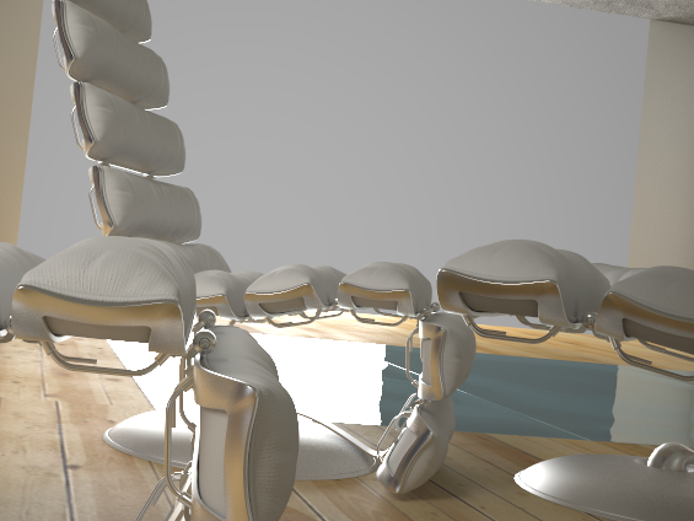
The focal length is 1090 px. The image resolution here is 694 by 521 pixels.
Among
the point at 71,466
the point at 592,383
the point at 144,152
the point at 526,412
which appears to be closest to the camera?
the point at 71,466

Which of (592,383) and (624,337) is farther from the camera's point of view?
(592,383)

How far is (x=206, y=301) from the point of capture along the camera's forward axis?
6.24 ft

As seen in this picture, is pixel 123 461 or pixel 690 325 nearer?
pixel 690 325

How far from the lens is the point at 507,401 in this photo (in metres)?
3.49

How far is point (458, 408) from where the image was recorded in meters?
3.17

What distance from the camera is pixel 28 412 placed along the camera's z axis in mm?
2286

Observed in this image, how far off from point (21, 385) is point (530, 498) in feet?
4.27

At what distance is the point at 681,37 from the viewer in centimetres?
863

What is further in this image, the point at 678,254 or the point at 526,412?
the point at 678,254

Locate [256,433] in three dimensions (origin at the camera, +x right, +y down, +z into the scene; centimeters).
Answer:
(-7, 13, 80)

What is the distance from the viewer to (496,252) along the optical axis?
115 cm

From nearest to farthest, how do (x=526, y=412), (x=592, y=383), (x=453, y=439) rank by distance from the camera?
(x=453, y=439), (x=526, y=412), (x=592, y=383)

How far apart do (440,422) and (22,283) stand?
4.36ft

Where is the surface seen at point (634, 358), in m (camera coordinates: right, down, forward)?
(0.30, 0.10, 1.20)

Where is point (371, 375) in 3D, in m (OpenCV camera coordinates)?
(0.08, 0.39, 3.80)

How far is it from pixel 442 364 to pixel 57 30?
97 centimetres

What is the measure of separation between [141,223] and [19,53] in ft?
18.5

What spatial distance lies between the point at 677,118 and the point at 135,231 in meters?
7.29

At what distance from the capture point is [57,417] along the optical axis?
89.2 inches

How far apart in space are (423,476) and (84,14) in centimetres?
103

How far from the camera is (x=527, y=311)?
3.79 feet

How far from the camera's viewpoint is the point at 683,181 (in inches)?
341
